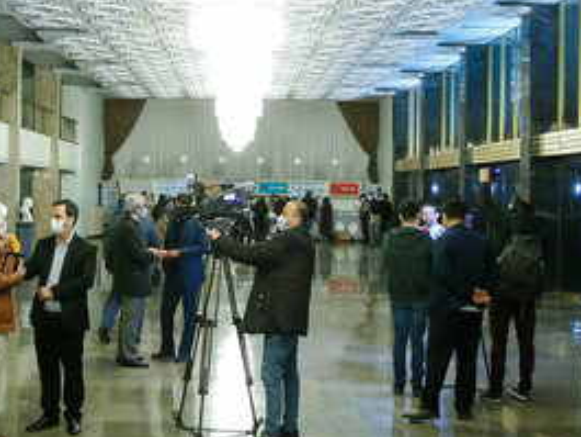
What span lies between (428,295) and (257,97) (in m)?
7.06

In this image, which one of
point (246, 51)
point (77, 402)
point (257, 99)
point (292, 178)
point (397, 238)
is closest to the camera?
point (77, 402)

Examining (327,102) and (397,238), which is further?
(327,102)

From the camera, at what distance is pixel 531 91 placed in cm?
1523

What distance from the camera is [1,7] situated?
46.6ft

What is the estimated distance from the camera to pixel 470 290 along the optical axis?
614 centimetres

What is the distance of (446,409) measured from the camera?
651 cm

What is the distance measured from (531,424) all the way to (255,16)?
157 inches

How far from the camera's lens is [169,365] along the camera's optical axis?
25.8 feet

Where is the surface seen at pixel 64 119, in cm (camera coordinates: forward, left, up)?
(2471, 696, 304)

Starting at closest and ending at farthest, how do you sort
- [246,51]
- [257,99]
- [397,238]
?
[397,238] → [246,51] → [257,99]

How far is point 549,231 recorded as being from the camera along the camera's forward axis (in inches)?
591

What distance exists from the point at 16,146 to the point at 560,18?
1227cm

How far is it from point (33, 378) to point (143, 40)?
38.0ft

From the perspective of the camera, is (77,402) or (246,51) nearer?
(77,402)

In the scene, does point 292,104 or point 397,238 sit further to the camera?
point 292,104

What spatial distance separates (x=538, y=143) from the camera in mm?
15253

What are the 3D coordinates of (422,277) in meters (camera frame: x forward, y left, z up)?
(6.49, -1.01, -0.45)

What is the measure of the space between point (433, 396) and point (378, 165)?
81.0 ft

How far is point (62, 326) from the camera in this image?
5.35 meters

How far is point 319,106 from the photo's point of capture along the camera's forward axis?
30594 mm

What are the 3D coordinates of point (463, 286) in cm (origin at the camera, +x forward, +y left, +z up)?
(611, -125, -49)

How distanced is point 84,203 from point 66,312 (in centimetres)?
2319
